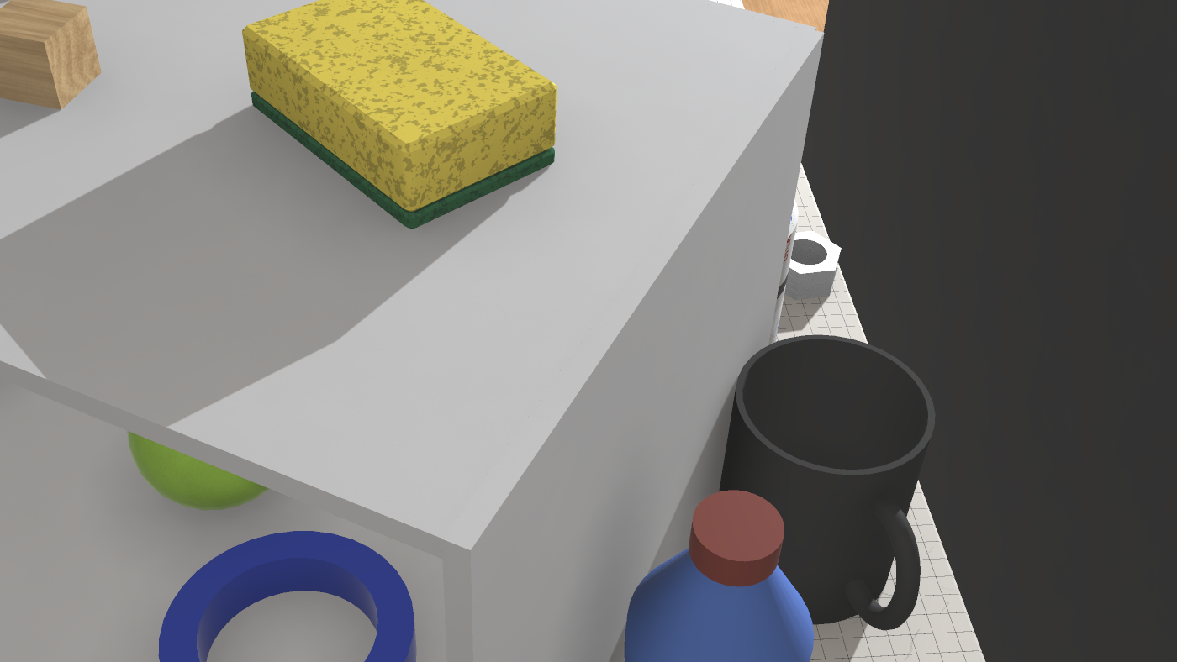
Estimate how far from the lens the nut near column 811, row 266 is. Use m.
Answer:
0.791 m
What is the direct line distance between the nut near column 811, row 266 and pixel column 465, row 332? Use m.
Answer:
0.433 m
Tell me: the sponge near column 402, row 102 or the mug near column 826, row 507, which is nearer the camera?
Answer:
The sponge
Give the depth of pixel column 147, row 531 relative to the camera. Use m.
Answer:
0.637 m
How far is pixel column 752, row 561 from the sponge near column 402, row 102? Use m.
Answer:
0.184 m
